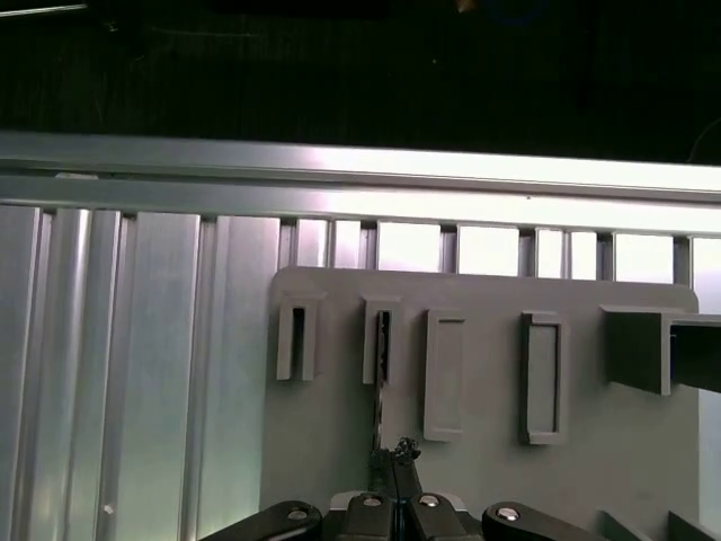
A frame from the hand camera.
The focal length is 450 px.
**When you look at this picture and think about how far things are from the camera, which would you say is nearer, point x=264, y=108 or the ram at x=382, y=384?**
the ram at x=382, y=384

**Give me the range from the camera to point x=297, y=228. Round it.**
22 cm

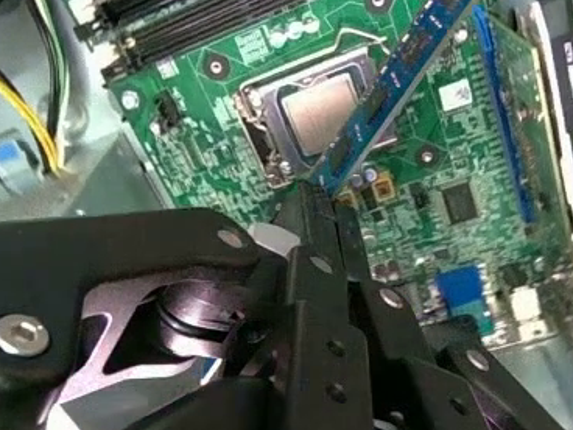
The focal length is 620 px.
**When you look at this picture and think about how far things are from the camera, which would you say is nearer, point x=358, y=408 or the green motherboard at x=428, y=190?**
point x=358, y=408

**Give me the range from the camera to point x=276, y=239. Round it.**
14 cm

